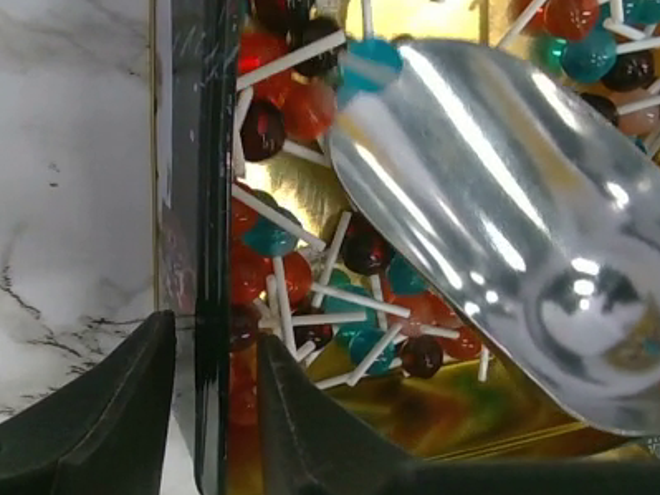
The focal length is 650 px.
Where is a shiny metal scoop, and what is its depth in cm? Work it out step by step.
Pixel: (526, 209)
Edges: (492, 340), (655, 166)
Apparent size = √((655 - 492)² + (340 - 166)²) = 238 px
Actual size ≈ 5.4 cm
Depth = focal length · actual size / apparent size = 650 · 5.4 / 238 = 14.7 cm
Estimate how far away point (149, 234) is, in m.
0.171
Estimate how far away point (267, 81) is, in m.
0.147
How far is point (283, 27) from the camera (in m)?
0.144
